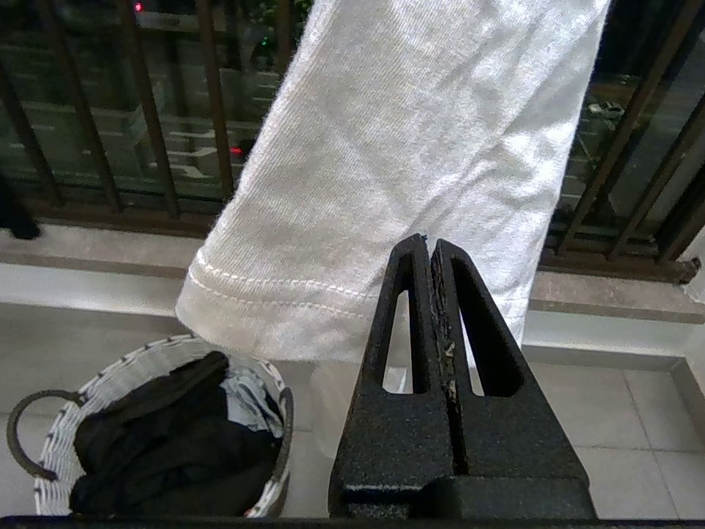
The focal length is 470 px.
the tiled floor at [651, 441] camera distance: 109.5 centimeters.
the point at [179, 103] distance from viewpoint: 91.6 centimeters.
depth to the point at [648, 303]: 104.8 centimeters.
distance from camera to the point at [542, 315]: 112.9 centimeters.
nearest pick (the point at [68, 208], the point at [161, 393]): The point at [161, 393].
lens-to-point at [625, 206] distance: 102.5 centimeters.
sensor-to-point at [62, 131] distance: 97.6 centimeters.
